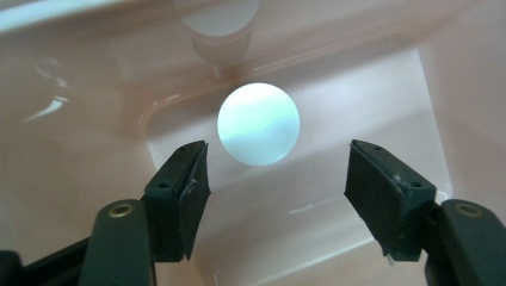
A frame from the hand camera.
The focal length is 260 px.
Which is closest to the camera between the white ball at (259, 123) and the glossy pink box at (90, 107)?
Going with the white ball.

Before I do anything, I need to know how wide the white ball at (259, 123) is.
Looks like 4.0 centimeters.

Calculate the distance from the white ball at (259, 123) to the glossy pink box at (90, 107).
Roughly 11.6 centimeters in a straight line.

